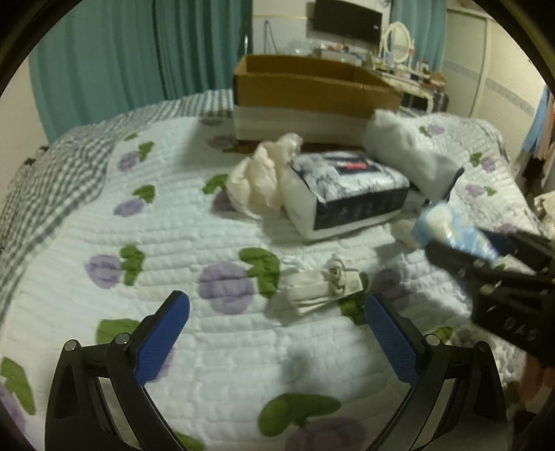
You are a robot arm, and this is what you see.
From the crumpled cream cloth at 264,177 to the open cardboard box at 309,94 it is 12cm.
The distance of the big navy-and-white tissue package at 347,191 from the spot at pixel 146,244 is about 20cm.
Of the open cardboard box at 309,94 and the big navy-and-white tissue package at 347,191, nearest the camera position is the big navy-and-white tissue package.
